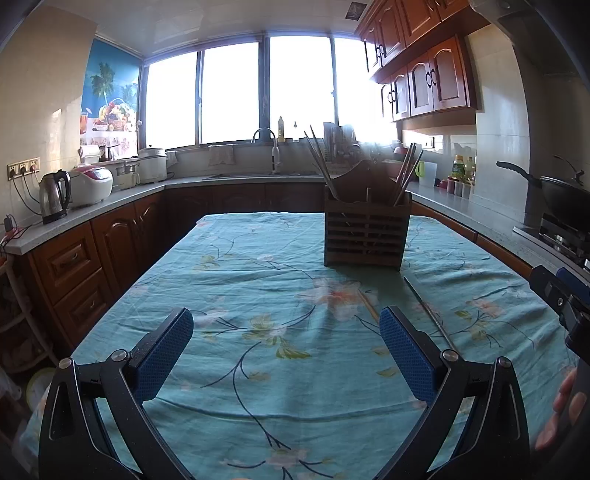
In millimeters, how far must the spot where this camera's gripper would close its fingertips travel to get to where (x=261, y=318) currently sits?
150

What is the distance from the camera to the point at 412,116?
1189 millimetres

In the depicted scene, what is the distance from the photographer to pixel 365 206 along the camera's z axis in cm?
34.5

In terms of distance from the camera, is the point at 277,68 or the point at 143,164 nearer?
the point at 143,164

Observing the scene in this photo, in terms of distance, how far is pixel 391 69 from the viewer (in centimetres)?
120.2

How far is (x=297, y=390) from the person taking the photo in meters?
0.169

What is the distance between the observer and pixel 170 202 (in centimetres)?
142.7

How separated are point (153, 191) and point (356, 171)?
1315 mm

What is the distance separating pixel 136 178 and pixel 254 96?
4.235 feet

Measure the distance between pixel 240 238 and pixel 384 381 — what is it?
0.430 meters

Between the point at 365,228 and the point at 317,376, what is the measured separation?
250mm

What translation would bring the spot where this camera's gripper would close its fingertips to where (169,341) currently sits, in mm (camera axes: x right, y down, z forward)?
(-48, 7, -51)

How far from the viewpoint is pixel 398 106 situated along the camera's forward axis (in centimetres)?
135.4

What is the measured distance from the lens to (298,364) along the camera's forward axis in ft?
0.653

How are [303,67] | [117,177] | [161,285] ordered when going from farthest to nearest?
[303,67]
[117,177]
[161,285]

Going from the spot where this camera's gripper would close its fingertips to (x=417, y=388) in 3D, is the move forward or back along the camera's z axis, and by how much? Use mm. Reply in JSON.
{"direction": "back", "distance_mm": 71}

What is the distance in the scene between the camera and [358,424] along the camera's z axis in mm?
130

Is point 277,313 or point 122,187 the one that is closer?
point 277,313

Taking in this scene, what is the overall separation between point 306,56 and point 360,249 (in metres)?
2.211

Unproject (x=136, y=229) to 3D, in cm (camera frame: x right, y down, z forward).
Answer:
(-83.9, -7.4, 110.7)

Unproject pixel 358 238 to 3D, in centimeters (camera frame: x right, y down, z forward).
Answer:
(12.4, -0.6, 36.6)

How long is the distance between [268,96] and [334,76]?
0.667m

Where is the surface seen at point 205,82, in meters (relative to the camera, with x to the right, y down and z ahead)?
(-0.782, -1.590, 1.755)

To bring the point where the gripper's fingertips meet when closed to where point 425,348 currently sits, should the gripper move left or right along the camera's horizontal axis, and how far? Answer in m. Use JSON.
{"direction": "right", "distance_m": 0.053}

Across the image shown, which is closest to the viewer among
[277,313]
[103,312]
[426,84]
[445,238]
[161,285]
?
[277,313]

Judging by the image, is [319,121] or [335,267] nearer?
[335,267]

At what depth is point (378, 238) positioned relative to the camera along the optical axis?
0.359m
